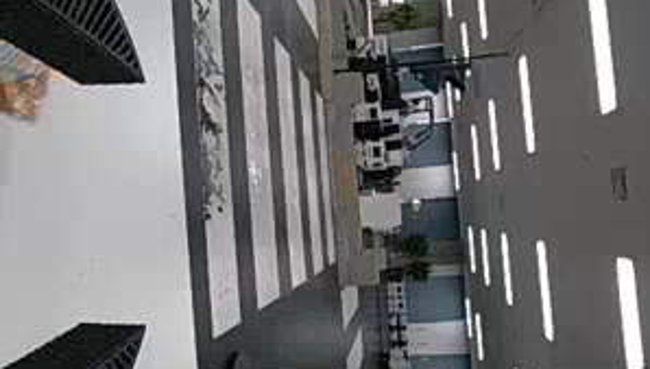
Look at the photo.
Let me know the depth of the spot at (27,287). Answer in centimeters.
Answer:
36 centimeters
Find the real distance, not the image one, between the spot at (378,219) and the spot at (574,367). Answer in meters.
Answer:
4.40 meters
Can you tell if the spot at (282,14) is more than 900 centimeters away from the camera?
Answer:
no
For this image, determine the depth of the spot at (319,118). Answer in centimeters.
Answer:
608 centimeters
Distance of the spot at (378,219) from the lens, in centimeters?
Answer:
893 centimeters
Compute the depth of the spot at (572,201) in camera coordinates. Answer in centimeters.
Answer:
489 centimeters
